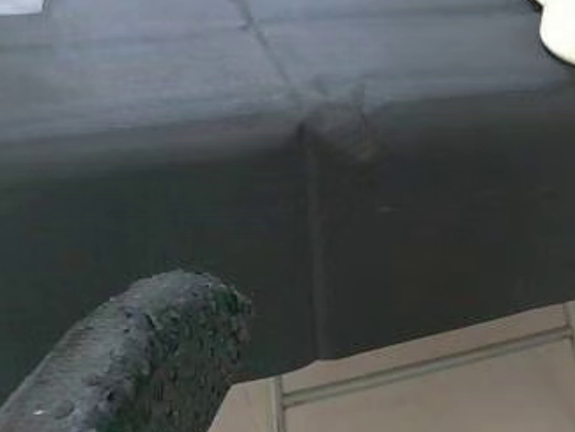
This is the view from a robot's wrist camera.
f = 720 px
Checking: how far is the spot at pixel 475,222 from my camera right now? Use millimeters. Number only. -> 274
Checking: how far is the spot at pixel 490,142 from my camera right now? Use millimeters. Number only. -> 260
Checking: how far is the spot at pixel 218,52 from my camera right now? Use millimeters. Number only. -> 291
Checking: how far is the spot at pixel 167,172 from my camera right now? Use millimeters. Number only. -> 244
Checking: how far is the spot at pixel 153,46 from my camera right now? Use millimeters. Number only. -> 294
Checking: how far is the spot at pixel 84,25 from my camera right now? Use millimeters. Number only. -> 306
